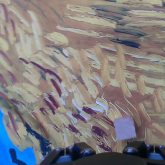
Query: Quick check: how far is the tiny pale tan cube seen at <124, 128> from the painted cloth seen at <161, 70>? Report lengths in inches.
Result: 4.4 in
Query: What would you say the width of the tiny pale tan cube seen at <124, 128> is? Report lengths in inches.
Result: 1.3 in
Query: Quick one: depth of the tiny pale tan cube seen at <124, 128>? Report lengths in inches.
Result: 13.4 in
